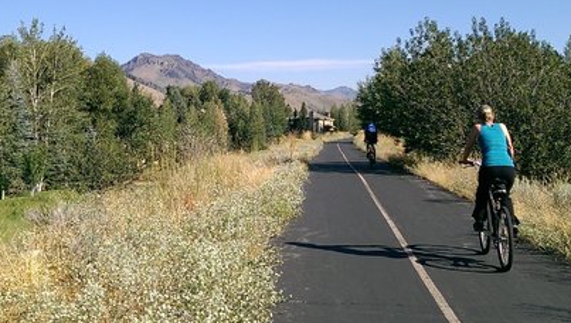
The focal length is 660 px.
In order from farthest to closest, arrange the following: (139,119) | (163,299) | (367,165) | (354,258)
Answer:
1. (139,119)
2. (367,165)
3. (354,258)
4. (163,299)

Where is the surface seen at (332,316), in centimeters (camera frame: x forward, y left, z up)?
(712, -49, -161)

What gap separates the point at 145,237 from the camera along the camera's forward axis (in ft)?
28.6

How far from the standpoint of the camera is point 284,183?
63.5ft

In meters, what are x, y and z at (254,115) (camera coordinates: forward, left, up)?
(77.20, 3.62, 5.43)

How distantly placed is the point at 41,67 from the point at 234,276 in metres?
54.8

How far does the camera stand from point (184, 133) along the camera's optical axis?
58.2ft

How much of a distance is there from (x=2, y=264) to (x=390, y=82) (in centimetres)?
3533

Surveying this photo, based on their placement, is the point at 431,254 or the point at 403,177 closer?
the point at 431,254

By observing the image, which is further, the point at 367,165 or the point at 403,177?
the point at 367,165

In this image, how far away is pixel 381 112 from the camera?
47.5m

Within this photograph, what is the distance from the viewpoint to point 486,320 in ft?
22.3

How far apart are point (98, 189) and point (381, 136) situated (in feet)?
202

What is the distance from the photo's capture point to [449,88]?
30.4 meters

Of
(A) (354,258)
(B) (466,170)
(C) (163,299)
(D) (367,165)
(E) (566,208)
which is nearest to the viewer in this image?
(C) (163,299)

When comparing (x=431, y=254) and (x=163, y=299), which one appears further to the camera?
(x=431, y=254)

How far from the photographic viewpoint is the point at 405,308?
290 inches

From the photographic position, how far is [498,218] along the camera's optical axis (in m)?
9.48

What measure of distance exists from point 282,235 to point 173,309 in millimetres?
6726

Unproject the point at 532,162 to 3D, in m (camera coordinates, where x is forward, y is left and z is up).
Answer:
(21.22, -7.89, 0.00)

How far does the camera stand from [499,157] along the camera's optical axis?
369 inches

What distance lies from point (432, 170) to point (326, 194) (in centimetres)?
812

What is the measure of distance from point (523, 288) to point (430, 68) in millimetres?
28287
